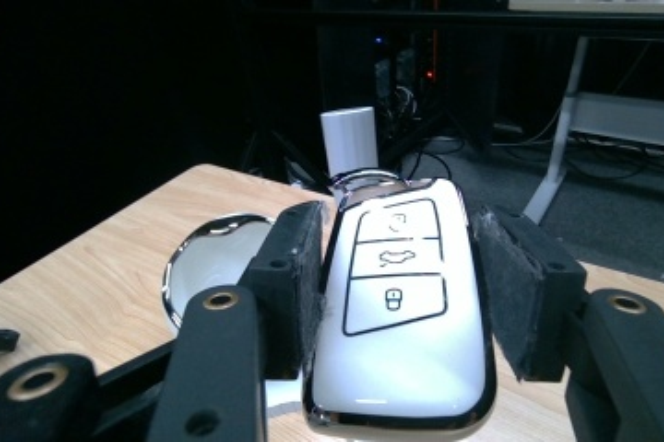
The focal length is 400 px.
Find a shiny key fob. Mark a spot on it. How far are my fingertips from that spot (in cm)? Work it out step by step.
Where the fingertips would meet: at (398, 244), depth ≈ 11.2 cm
Shiny key fob: at (401, 382), depth ≈ 7.9 cm
Forward = object depth - fingertip depth = 7.9 - 11.2 = -3.3 cm
Right of the fingertips ≈ -0.2 cm
Down from the fingertips ≈ 2.6 cm
Total distance = √(forward² + right² + down²) = √((-3.3)² + (-0.2)² + 2.6²) = 4.2 cm
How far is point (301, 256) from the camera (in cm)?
8.1
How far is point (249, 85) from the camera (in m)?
1.35
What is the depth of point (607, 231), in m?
1.41
